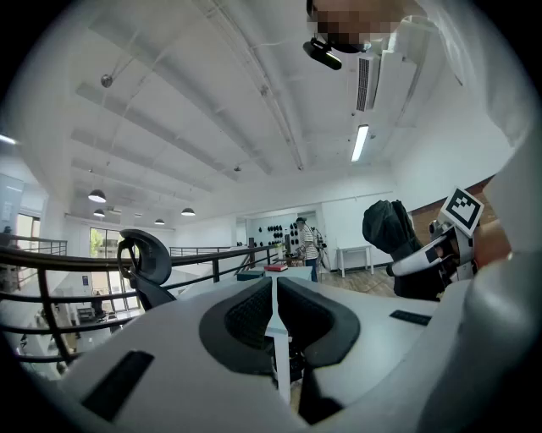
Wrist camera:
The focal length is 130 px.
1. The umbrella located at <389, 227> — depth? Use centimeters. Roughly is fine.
I'd estimate 17 cm.
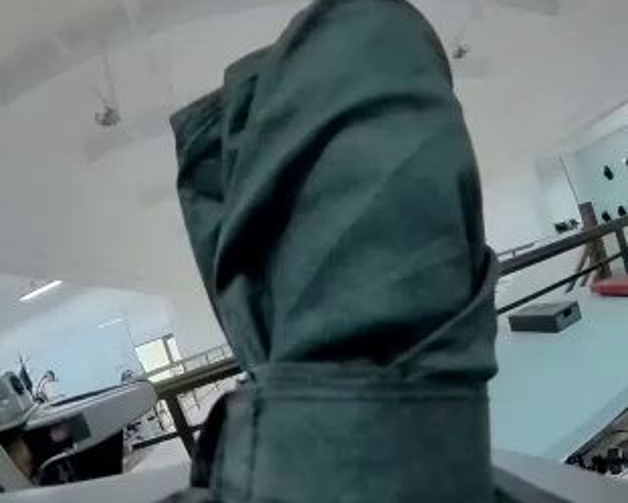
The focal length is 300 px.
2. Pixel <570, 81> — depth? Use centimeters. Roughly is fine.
I'd estimate 263 cm.
